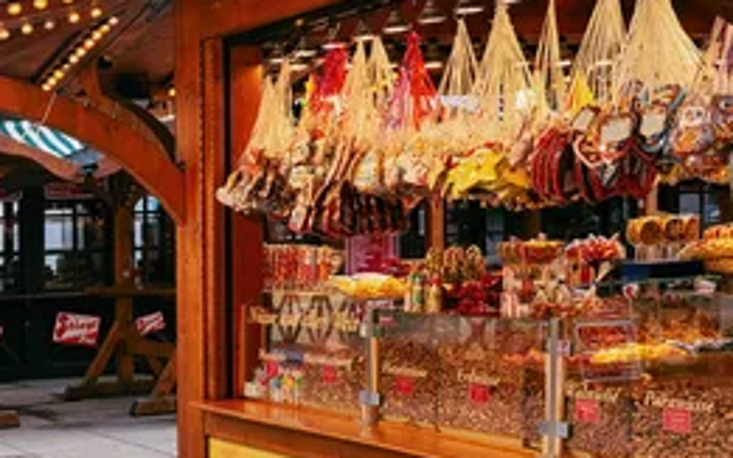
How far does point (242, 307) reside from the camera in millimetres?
8221

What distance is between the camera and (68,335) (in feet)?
56.2

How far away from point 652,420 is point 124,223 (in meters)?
12.1

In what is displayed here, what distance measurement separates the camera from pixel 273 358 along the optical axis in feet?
26.6

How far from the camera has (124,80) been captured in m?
11.9

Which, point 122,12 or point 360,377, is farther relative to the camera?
point 122,12

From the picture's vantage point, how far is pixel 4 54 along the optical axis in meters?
9.74

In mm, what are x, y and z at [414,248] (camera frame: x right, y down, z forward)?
(455, 186, 15555)

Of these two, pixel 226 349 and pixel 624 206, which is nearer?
pixel 226 349

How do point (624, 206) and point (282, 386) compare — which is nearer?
point (282, 386)

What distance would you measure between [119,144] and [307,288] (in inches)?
49.6

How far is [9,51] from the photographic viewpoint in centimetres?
964

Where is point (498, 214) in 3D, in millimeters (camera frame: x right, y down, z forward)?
(1349, -146, 16660)

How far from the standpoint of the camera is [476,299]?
674cm

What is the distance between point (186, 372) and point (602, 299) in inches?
119

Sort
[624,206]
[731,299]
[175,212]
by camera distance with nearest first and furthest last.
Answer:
[731,299] < [175,212] < [624,206]

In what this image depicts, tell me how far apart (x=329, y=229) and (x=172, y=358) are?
851cm

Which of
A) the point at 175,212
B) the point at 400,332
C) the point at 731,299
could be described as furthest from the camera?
the point at 175,212

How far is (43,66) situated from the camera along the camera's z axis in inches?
413

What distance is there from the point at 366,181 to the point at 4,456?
22.1 ft

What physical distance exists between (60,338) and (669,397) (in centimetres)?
1225

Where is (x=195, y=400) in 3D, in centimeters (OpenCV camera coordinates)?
(-88, 88, 834)

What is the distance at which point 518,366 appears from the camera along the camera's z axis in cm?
632
